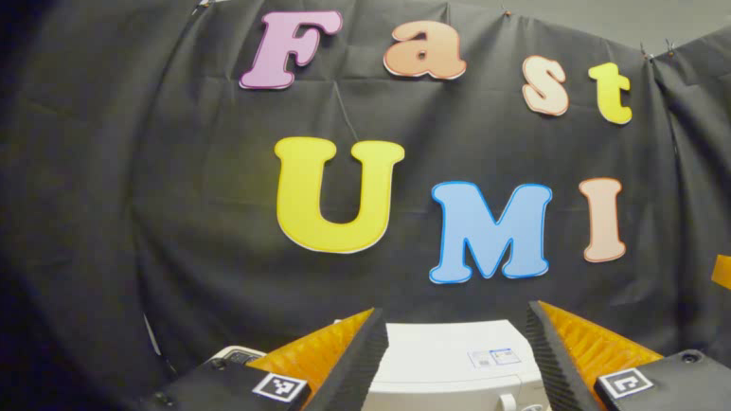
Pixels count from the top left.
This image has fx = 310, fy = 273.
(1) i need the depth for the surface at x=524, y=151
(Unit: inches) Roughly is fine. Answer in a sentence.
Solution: The camera sees the surface at x=524, y=151 at a depth of 30 in.
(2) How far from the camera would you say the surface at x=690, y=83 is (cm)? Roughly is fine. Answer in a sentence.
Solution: Seen from the camera, the surface at x=690, y=83 lies at a depth of 55 cm.
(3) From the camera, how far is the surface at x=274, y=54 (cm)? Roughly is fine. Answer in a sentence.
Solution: The surface at x=274, y=54 sits 86 cm from the camera.
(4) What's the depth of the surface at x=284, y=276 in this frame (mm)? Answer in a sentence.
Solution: The estimated depth of the surface at x=284, y=276 from the camera is 756 mm.
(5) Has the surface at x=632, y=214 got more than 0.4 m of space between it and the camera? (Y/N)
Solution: Y
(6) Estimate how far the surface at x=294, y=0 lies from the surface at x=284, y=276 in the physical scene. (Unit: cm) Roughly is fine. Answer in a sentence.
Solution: distance from the surface at x=284, y=276 to the surface at x=294, y=0 is roughly 107 cm
